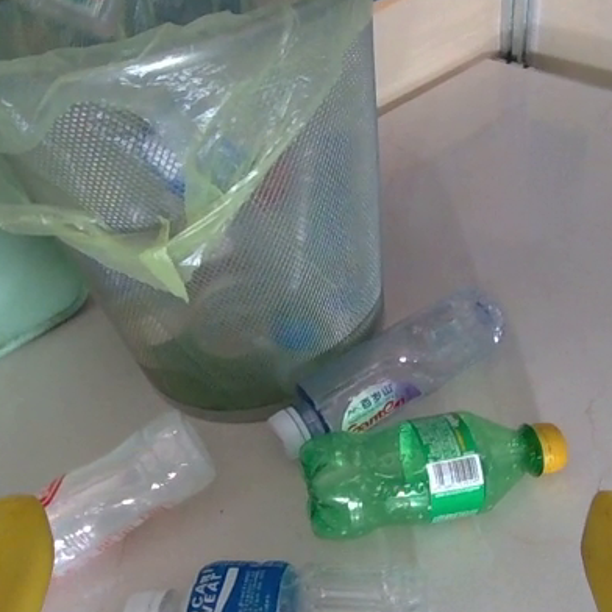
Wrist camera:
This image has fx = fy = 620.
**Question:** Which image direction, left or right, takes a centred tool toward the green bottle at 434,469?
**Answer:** right

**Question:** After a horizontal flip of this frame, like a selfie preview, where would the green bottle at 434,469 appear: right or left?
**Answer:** left

